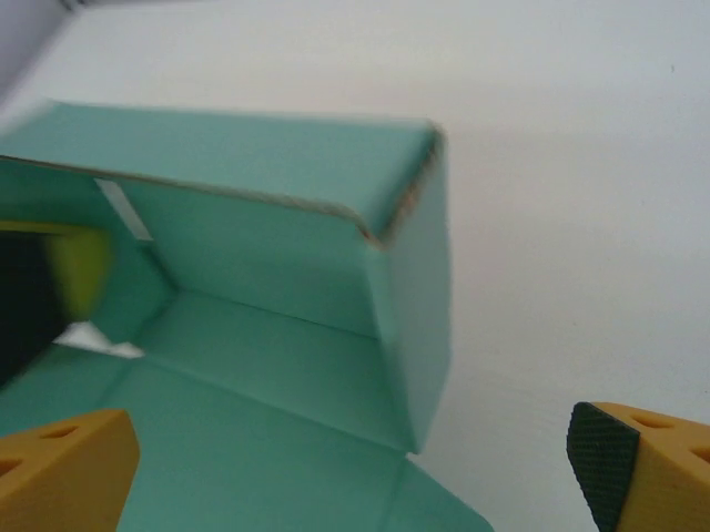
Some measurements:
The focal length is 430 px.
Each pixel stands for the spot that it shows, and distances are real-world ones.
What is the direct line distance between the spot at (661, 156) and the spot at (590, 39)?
0.12 m.
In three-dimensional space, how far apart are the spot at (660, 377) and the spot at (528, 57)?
0.25 m.
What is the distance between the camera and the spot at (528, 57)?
0.33 m.
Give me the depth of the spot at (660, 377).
0.21 m.
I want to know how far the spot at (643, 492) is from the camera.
0.08 m.
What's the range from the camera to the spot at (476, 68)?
0.34 m.
